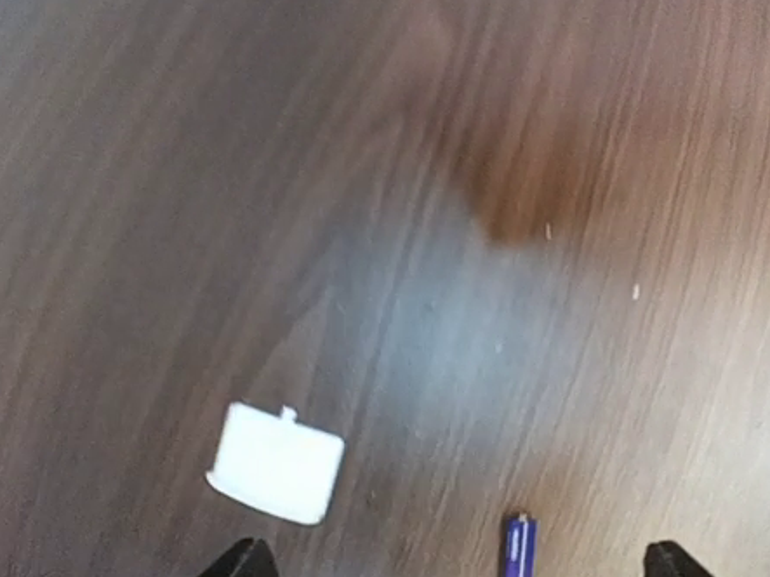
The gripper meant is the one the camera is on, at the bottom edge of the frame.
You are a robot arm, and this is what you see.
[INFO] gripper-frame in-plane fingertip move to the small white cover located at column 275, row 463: 71 mm left, 69 mm down
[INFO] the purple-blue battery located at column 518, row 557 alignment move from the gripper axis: 22 mm right, 88 mm down
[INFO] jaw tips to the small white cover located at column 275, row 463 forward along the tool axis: 99 mm
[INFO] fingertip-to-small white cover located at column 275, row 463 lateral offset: 71 mm left
